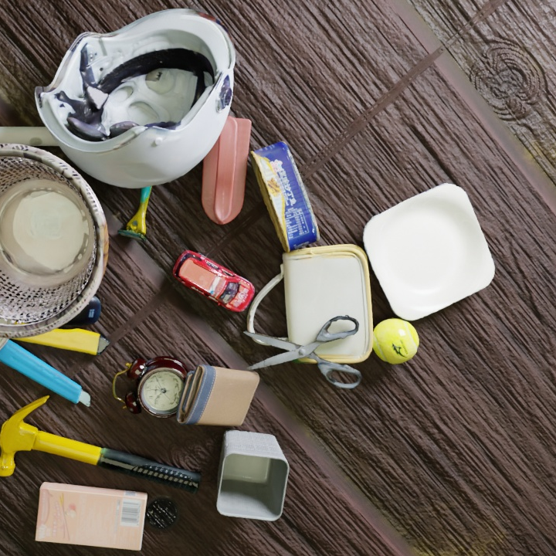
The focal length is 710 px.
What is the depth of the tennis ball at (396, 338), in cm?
101.0
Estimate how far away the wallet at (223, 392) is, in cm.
100.1
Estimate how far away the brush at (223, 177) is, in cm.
96.7
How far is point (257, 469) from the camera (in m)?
0.959
